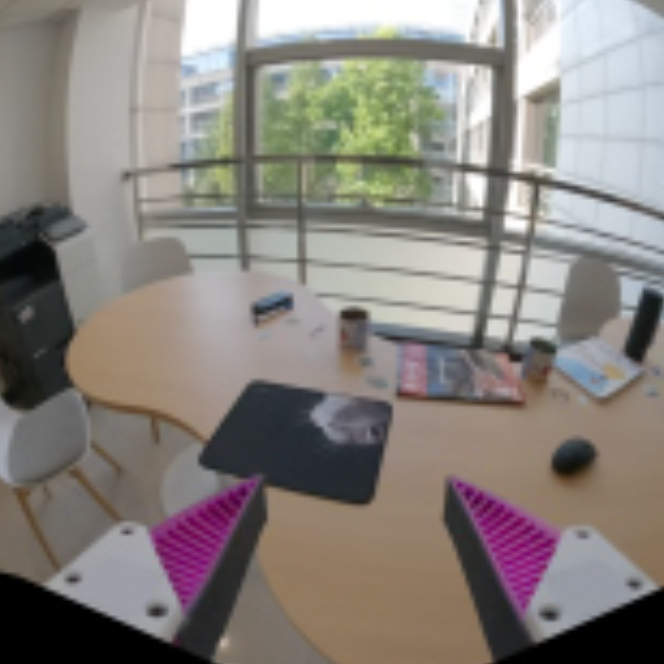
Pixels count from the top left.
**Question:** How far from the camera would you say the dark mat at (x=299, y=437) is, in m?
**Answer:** 0.64

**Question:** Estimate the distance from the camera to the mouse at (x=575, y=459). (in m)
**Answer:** 0.52

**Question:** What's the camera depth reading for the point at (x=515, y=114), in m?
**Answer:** 1.58

